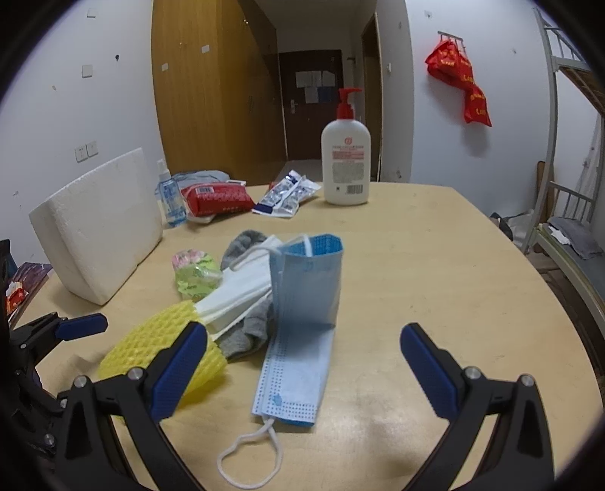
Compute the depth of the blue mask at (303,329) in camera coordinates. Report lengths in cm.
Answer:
around 17.1 cm
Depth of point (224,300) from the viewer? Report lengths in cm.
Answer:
around 18.6 cm
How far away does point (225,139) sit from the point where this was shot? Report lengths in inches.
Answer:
around 56.4 in
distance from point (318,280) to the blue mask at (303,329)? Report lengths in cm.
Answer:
around 5.7 cm
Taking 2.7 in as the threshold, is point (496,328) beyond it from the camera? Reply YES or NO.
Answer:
YES
